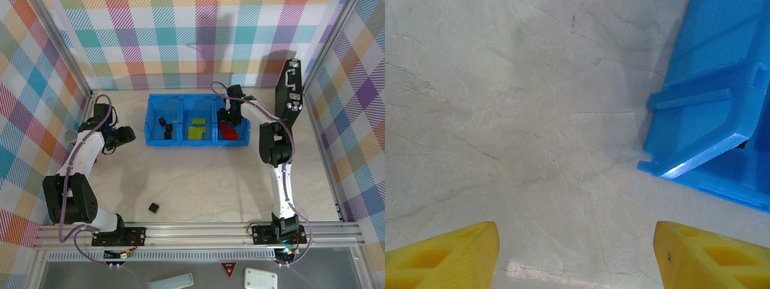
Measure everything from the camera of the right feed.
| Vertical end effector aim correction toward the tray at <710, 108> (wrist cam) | up |
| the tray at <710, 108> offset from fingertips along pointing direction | 78 millimeters |
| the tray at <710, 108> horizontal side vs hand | right |
